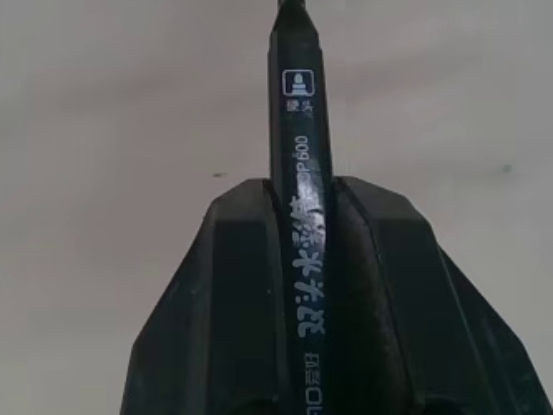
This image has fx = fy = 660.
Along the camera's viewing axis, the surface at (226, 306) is 66 mm out.
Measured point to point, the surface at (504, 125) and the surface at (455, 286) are 125 mm apart.
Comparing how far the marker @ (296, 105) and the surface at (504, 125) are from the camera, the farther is the surface at (504, 125).
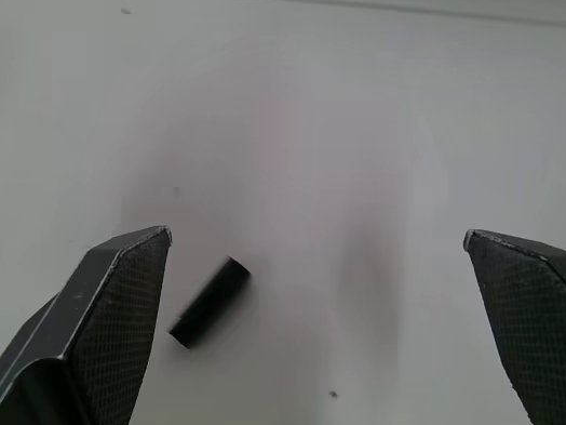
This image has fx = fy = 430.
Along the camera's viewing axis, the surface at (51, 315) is 60 mm out.
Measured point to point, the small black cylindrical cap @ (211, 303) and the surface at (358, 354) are 50 mm apart.
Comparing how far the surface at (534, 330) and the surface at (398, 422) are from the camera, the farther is the surface at (398, 422).
